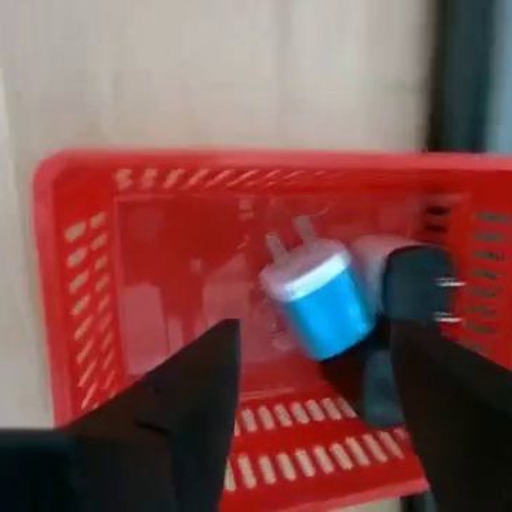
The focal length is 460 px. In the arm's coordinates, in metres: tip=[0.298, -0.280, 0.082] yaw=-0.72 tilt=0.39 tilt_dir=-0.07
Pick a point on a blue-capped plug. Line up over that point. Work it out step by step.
Blue-capped plug: pixel (320, 302)
Where the gripper would land: (239, 284)
Gap right in the image ≈ 0.020 m
Gap up in the image ≈ -0.002 m
Image right, in the arm's axes = (cos(yaw), sin(yaw)) = (cos(-0.72), sin(-0.72)) = (0.752, -0.659)
Image up, in the arm's axes = (-sin(yaw), cos(yaw)) = (0.659, 0.752)
Move = gap right · image right + gap up · image up = 0.020 · (0.752, -0.659) + (-0.002) · (0.659, 0.752) = (0.014, -0.015) m
New position = tip + move = (0.298, -0.280) + (0.014, -0.015) = (0.312, -0.295) m
Length of the move = √(0.014² + (-0.015)²) = 0.021 m
Already lined up (within 0.02 m)? 0.021 ≥ 0.02, so no
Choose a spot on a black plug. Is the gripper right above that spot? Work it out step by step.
Black plug: pixel (423, 289)
Where the gripper would land: (239, 284)
Gap right in the image ≈ 0.057 m
Gap up in the image ≈ 0.001 m
Image right, in the arm's axes = (cos(yaw), sin(yaw)) = (cos(-0.72), sin(-0.72)) = (0.752, -0.659)
Image up, in the arm's axes = (-sin(yaw), cos(yaw)) = (0.659, 0.752)
Move = gap right · image right + gap up · image up = 0.057 · (0.752, -0.659) + 0.001 · (0.659, 0.752) = (0.044, -0.037) m
New position = tip + move = (0.298, -0.280) + (0.044, -0.037) = (0.342, -0.317) m
Length of the move = √(0.044² + (-0.037)²) = 0.057 m
Lined up (within 0.02 m)? 0.057 ≥ 0.02, so no
